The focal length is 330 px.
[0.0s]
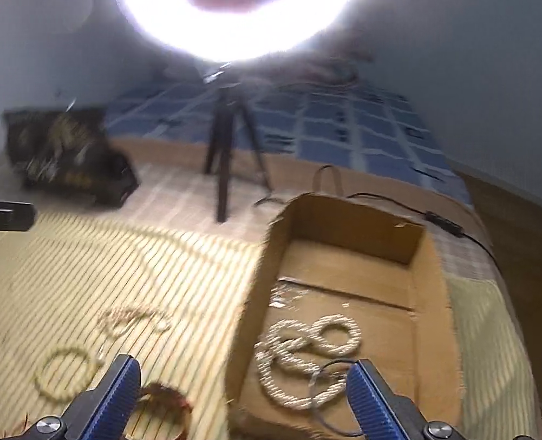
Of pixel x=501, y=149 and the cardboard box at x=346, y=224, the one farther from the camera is pixel x=501, y=149.
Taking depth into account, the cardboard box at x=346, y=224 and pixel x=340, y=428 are 23.2 centimetres apart.
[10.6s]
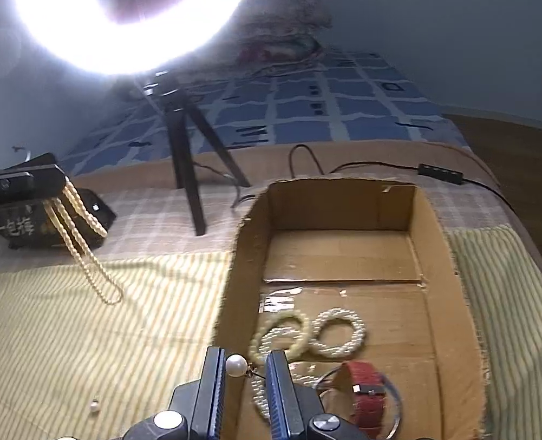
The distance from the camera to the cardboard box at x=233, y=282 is 25.5 centimetres.
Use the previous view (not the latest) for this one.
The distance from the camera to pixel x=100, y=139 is 38.1 centimetres.
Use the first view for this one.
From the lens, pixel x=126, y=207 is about 43.9 centimetres away.
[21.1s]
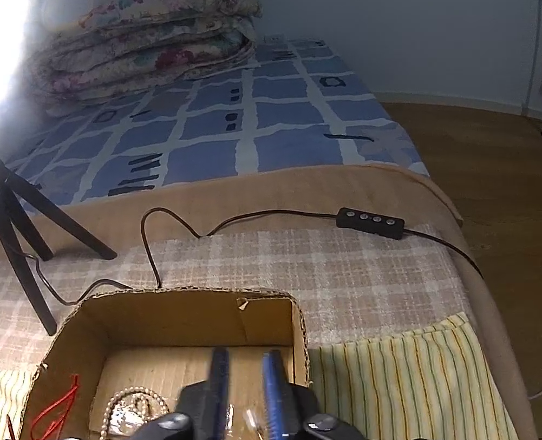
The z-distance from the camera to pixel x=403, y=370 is 20.8 centimetres.
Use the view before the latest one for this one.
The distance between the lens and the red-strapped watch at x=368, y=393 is 16.3 centimetres.
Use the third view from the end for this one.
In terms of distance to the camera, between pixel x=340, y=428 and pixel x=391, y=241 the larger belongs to pixel x=391, y=241.
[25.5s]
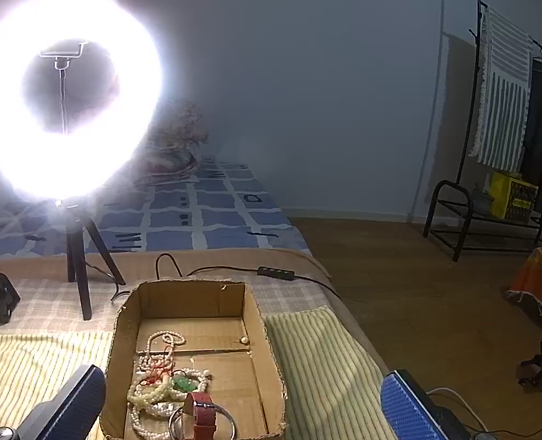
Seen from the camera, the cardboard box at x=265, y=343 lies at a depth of 36.7 centimetres.
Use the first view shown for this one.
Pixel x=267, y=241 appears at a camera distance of 30.8 centimetres.
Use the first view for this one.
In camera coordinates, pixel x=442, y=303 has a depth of 27.9 centimetres.
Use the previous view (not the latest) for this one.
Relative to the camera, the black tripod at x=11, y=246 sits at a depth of 24.4 centimetres.
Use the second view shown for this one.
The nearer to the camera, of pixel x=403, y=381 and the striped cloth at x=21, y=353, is pixel x=403, y=381.
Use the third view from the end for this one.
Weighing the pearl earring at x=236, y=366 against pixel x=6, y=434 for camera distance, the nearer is the pearl earring at x=236, y=366.
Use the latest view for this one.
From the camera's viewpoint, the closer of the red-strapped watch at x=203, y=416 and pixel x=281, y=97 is the red-strapped watch at x=203, y=416.
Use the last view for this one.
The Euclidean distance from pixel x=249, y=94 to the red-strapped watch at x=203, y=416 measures 164.9 centimetres.
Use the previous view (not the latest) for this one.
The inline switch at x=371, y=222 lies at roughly 32.6 centimetres from the camera.
